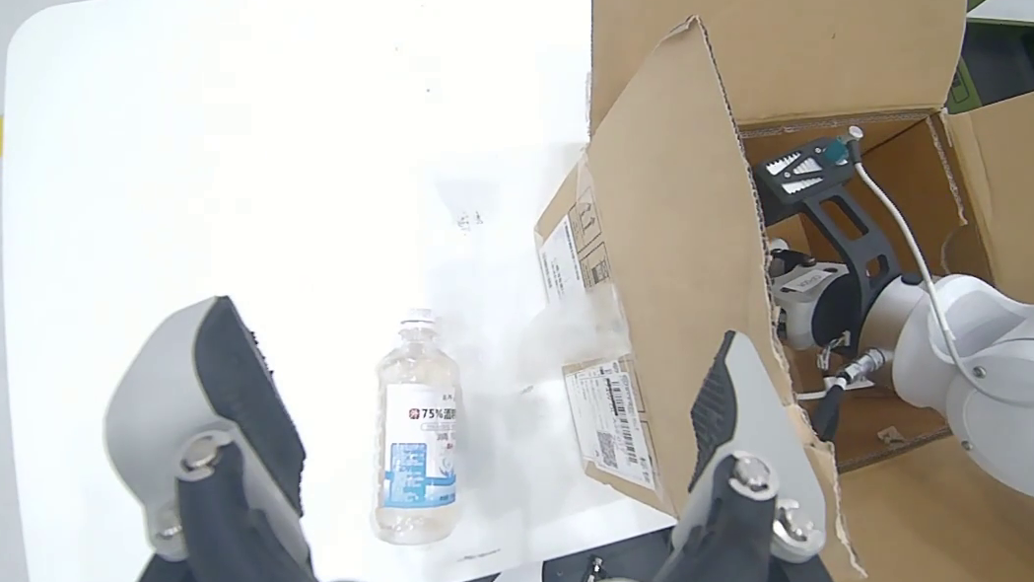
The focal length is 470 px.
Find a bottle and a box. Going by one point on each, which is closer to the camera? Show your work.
Bottle: pixel (419, 429), depth ≈ 35.4 cm
Box: pixel (761, 15), depth ≈ 28.0 cm
Comparison: 28.0 < 35.4
Answer: box
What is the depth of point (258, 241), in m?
0.418
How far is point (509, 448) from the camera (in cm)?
42.0
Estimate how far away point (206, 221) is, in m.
0.415
